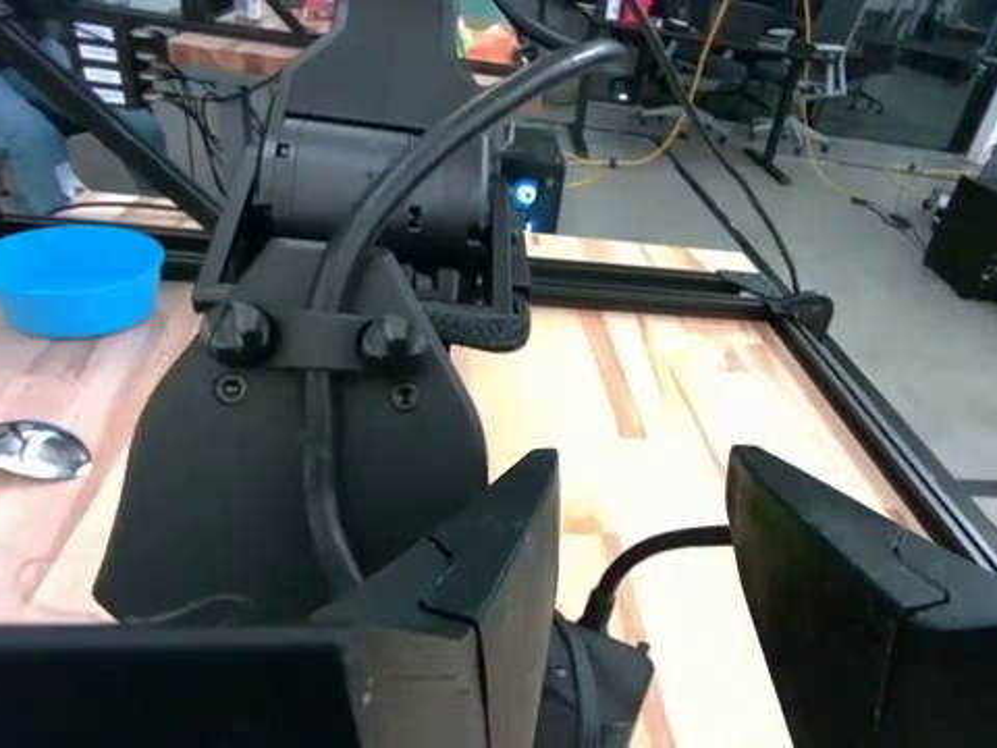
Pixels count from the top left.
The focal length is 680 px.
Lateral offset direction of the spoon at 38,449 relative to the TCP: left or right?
Left
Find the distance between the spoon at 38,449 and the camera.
39.9 cm
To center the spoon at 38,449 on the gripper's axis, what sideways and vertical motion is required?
34.3 cm to the left, 12.8 cm down
